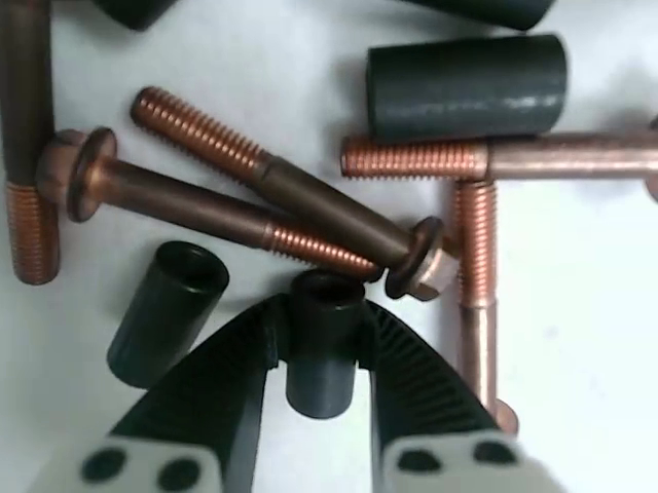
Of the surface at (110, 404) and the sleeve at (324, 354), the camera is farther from the surface at (110, 404).
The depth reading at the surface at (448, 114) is 3 in.
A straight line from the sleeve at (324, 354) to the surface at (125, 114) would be 3 in long.
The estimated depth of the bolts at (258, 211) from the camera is 4 in.
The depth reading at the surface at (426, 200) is 4 in.
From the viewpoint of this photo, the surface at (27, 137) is 4 in away.
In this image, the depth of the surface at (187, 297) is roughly 4 in.
